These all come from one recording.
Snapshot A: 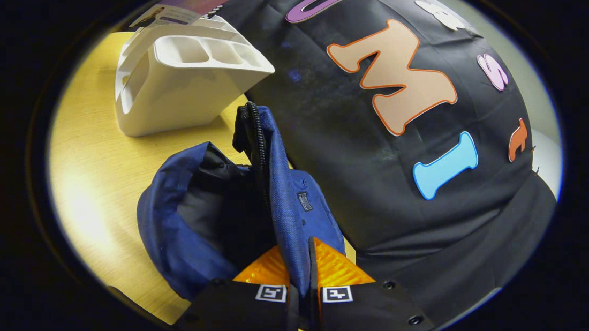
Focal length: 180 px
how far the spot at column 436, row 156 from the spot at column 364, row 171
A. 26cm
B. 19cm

A. 26cm

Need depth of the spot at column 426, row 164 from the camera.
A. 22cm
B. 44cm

B. 44cm

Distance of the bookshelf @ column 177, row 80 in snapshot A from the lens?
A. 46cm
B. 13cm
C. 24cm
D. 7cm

B. 13cm

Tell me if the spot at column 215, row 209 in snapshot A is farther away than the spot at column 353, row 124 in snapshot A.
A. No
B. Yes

A. No

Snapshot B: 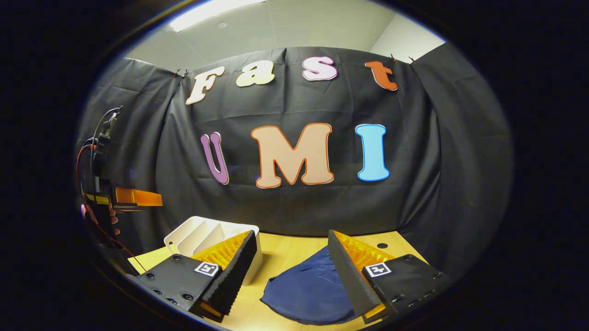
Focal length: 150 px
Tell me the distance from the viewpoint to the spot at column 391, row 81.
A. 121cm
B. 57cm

B. 57cm

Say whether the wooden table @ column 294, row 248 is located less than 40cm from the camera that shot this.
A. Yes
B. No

B. No

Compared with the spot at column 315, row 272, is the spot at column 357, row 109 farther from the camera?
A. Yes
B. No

A. Yes

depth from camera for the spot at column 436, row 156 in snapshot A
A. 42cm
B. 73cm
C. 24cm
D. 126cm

A. 42cm

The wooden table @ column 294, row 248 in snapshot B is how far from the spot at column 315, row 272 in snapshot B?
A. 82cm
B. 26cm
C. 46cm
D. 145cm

B. 26cm

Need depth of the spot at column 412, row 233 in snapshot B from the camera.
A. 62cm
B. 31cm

A. 62cm

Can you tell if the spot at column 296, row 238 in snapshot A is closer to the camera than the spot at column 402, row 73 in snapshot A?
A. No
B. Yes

B. Yes

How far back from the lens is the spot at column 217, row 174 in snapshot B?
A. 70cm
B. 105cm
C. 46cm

A. 70cm

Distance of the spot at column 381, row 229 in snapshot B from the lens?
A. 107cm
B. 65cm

B. 65cm

